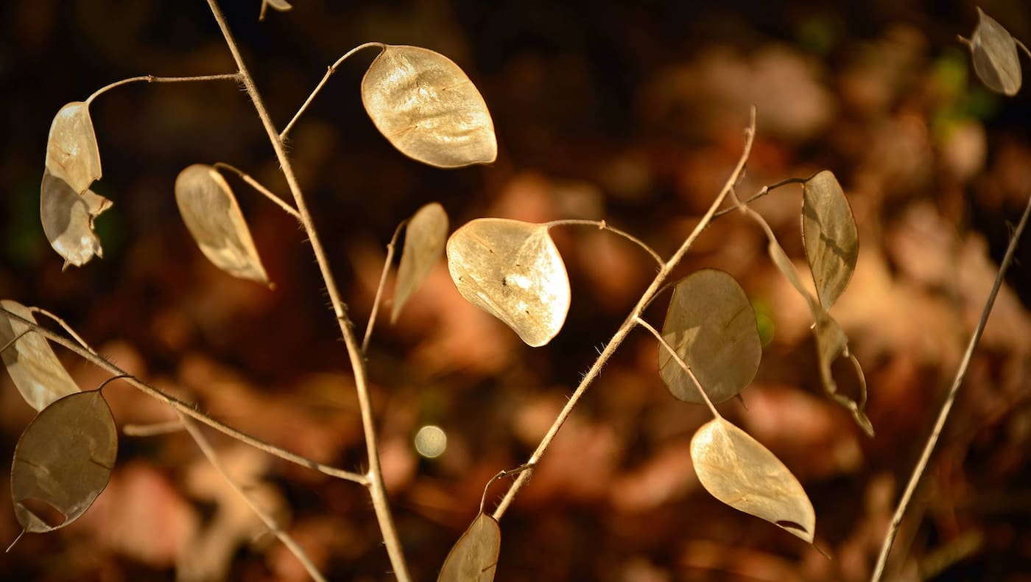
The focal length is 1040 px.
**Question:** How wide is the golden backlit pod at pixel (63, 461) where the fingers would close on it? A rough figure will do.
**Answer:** approx. 1 in

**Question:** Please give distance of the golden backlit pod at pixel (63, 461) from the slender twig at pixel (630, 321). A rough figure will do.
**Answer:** approx. 6 in

